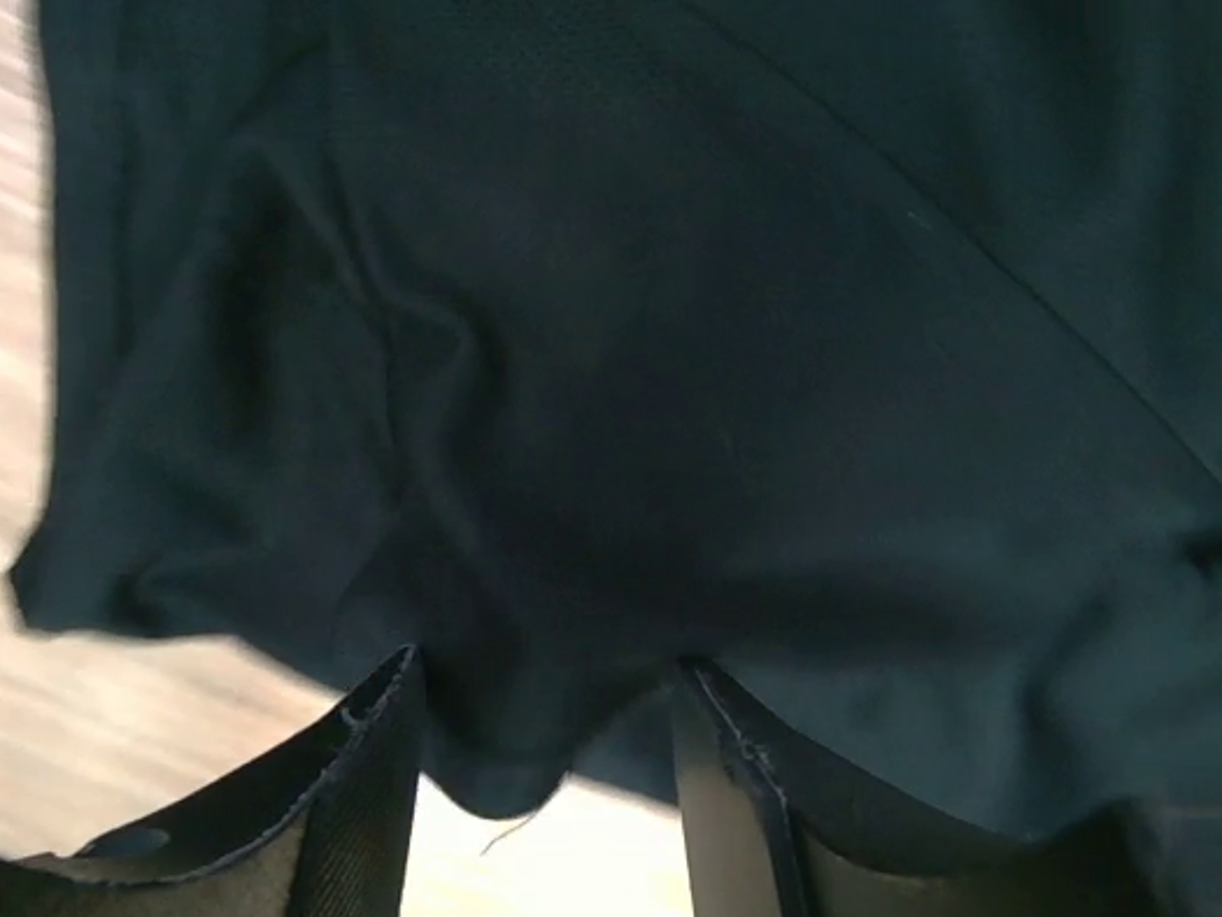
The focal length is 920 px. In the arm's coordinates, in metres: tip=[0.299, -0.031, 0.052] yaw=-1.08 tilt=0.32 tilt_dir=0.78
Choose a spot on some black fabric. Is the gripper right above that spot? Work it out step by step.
Black fabric: at (843, 350)
Where the gripper would land: (574, 549)
Offset right in the picture: about 0.047 m
Offset up in the picture: about 0.042 m
Picture right, in the arm's axes = (cos(yaw), sin(yaw)) = (cos(-1.08), sin(-1.08)) = (0.471, -0.882)
Picture up, in the arm's axes = (-sin(yaw), cos(yaw)) = (0.882, 0.471)
Move = offset right * picture right + offset up * picture up = 0.047 * (0.471, -0.882) + 0.042 * (0.882, 0.471) = (0.059, -0.022) m
Goal = tip + move = (0.299, -0.031) + (0.059, -0.022) = (0.358, -0.053) m
Distance to move = sqrt(0.059^2 + (-0.022)^2) = 0.063 m
Lined up (within 0.02 m)? 0.063 >= 0.02, so no
